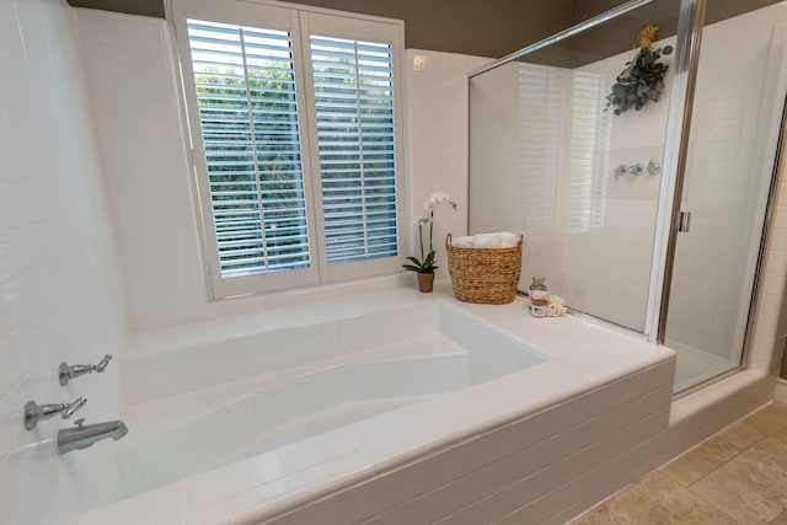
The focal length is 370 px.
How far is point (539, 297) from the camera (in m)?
1.715
